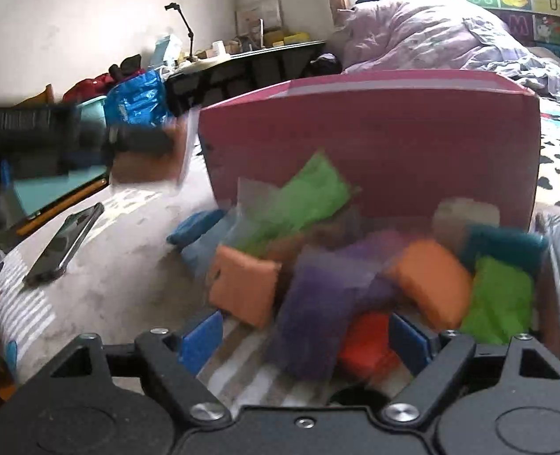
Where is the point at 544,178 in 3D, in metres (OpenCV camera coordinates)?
(0.278, -0.056, 0.263)

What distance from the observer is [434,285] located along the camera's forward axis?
158 millimetres

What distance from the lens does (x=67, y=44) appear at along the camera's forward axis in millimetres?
1184

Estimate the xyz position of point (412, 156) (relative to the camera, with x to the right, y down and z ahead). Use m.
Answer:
(0.085, -0.047, 0.199)

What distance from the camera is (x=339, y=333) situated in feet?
0.487

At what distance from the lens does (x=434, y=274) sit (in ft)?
0.535

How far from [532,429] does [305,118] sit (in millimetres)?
220

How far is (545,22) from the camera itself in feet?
2.973

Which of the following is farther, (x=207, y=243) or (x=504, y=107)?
(x=207, y=243)

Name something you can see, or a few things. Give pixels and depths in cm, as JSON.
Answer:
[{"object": "purple pouch", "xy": [317, 321], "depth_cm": 15.7}, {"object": "phone", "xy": [66, 244], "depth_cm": 35.7}]

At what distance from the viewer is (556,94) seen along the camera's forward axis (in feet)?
1.930

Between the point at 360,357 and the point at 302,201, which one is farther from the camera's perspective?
the point at 302,201

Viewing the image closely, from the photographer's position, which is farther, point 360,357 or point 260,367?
point 260,367

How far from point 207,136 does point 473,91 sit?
0.215 metres

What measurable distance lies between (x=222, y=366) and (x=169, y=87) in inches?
58.67

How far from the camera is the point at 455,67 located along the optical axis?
2.918 ft

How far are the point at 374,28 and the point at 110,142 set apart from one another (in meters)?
1.303

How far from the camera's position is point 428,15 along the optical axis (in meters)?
0.961
